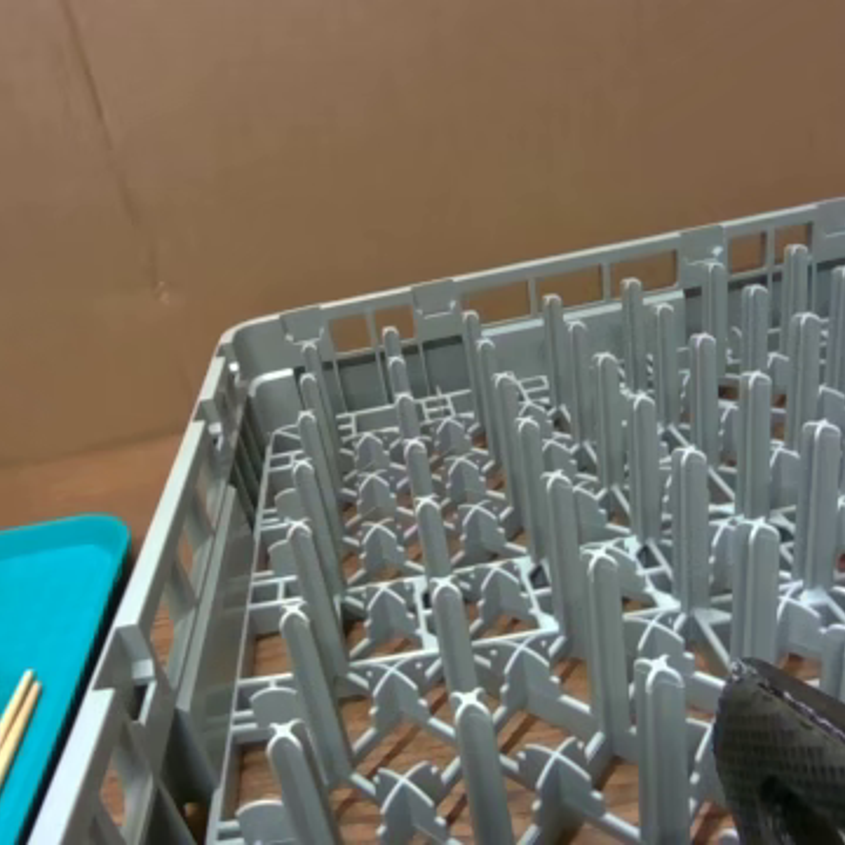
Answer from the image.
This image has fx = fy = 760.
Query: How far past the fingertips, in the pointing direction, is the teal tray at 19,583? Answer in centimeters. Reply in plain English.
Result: Counting only the direction the gripper points, the teal tray at 19,583 is ahead of the jaw tips by 32.1 centimeters.
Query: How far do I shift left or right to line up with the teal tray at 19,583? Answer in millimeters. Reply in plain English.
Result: The lateral move that lines the hand up with the teal tray at 19,583 is 212 millimeters left.
